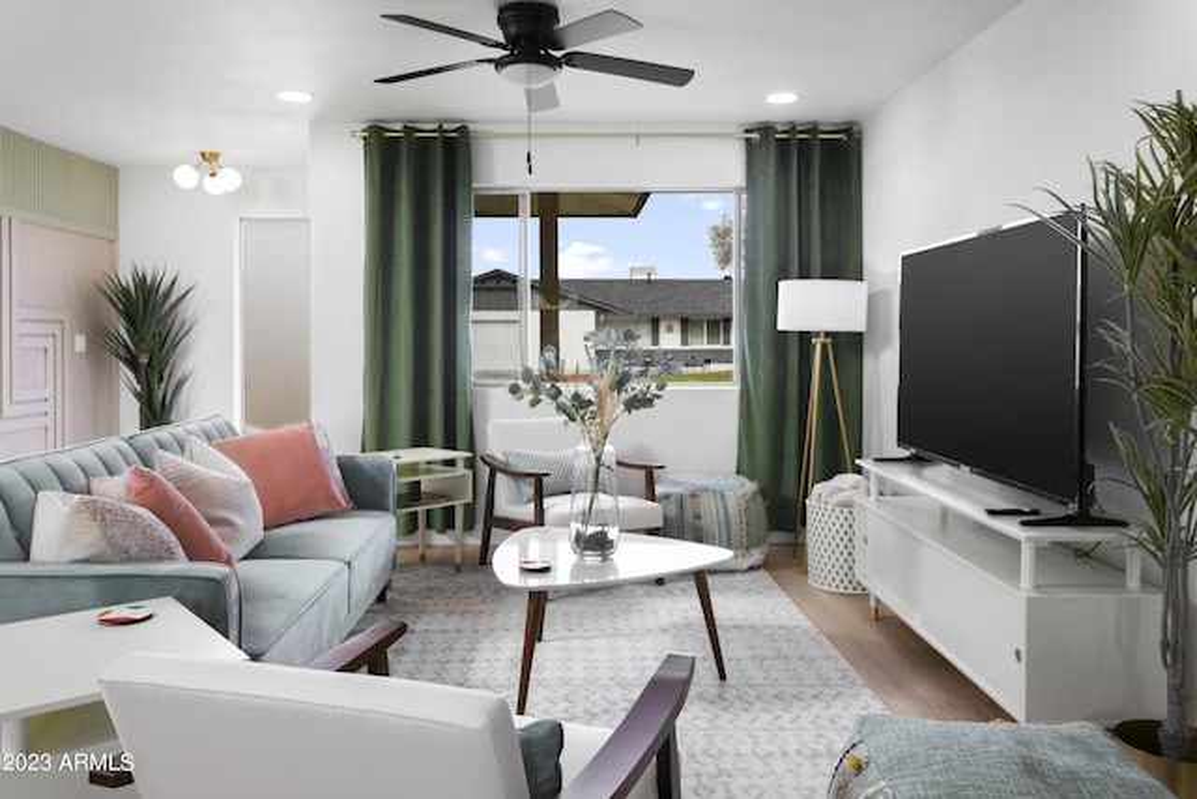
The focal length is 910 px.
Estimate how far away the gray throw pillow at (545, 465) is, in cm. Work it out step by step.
Edges: (500, 457), (573, 457)
Physical span ≈ 39.7 cm
Span in the image = 573 - 500 = 73 px
Depth = focal length · physical span / span in the image = 910 · 39.7 / 73 = 494.9 cm
